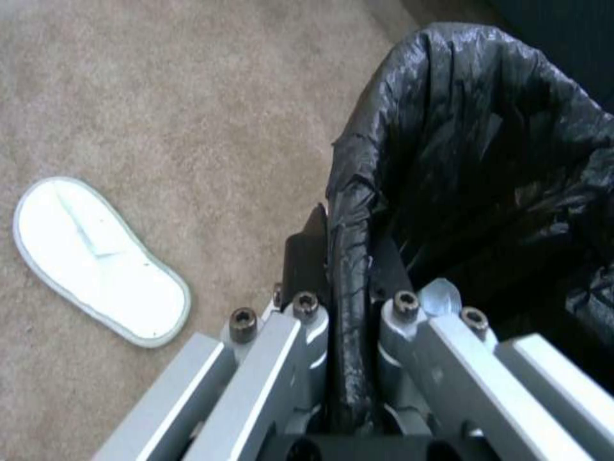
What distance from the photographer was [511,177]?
0.626 ft

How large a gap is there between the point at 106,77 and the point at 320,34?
467mm

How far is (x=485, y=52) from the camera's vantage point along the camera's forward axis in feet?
0.517

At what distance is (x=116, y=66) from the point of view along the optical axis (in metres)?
0.595

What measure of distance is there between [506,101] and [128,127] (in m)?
0.566

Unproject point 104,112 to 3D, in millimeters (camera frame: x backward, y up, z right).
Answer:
(-545, 153, -354)

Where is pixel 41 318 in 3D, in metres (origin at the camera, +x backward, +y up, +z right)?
(-0.397, -0.086, -0.338)

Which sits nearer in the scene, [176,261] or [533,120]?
[533,120]

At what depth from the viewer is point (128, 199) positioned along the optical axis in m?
0.486

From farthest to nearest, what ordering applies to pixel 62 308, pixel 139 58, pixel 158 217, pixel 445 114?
pixel 139 58
pixel 158 217
pixel 62 308
pixel 445 114

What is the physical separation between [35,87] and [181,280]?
1.289 ft

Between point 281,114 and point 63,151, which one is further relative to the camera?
point 281,114

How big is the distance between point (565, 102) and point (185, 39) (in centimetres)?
68.2

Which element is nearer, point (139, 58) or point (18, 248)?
point (18, 248)

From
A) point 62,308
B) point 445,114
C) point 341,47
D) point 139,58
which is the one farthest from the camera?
point 341,47

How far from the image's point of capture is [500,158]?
0.185 m

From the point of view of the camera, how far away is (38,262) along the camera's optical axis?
40.8cm

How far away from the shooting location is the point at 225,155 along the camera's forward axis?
556 mm

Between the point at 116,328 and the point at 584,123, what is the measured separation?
18.72 inches

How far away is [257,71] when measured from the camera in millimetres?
663

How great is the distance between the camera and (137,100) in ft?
1.871

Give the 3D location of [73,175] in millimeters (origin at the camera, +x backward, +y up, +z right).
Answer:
(-487, 63, -365)

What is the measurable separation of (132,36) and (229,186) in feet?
1.137
